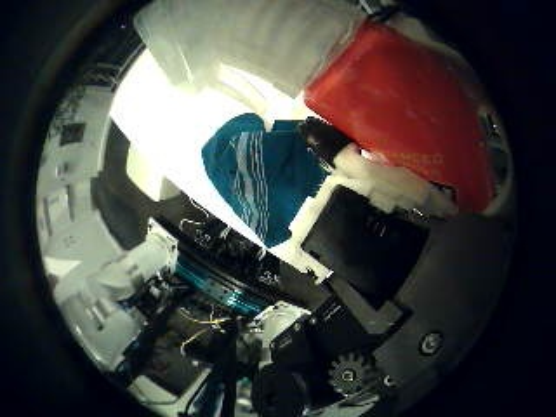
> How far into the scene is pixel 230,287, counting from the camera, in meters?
around 0.351 m
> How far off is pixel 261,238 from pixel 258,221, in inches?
around 1.6 in
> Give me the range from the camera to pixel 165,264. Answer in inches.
around 13.1 in
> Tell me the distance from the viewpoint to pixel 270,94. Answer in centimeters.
around 27.4 cm
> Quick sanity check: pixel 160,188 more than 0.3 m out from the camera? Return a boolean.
true
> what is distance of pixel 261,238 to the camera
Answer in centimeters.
around 29.7 cm
